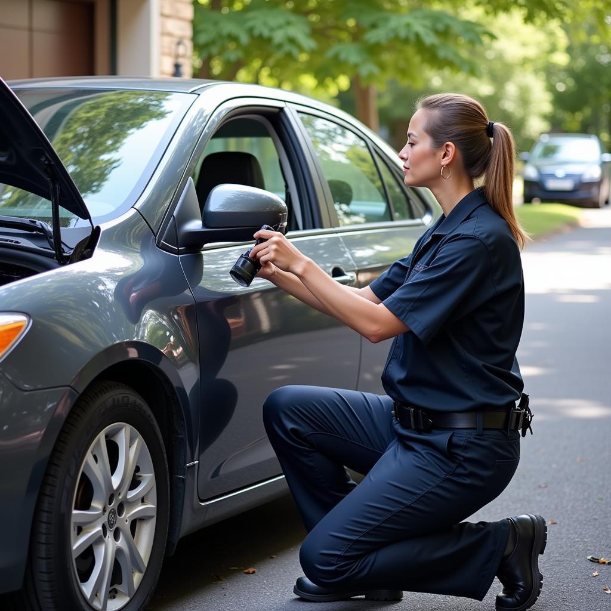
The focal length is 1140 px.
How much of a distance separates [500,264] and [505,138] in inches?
15.6

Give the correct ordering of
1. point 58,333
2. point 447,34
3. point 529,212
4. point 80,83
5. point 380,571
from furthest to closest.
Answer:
point 529,212 > point 447,34 > point 80,83 > point 380,571 > point 58,333

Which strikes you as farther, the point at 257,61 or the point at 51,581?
the point at 257,61

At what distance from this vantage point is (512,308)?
11.0 feet

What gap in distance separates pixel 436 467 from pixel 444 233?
2.27 ft

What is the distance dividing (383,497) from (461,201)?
91 centimetres

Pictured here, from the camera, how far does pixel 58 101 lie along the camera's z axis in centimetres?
398

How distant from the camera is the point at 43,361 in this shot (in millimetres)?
2711

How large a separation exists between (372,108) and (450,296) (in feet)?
63.7

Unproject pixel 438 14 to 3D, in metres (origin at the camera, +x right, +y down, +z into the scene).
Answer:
(1.83, -3.99, 15.62)

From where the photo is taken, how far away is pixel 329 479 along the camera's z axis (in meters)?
3.65

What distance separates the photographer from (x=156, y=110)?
150 inches

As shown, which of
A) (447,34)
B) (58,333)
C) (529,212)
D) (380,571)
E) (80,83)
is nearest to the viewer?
(58,333)

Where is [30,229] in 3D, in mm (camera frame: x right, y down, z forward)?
(-794, -219, 3285)

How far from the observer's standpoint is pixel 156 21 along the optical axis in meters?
10.9

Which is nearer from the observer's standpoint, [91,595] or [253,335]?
[91,595]

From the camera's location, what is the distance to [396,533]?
329 cm

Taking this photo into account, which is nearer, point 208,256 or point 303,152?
point 208,256

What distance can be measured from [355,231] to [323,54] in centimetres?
1383

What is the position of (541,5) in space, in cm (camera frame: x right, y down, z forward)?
(356, -453, 1720)

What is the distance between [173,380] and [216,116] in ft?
3.39

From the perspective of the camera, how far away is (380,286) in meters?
3.85

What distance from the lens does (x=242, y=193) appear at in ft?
11.0
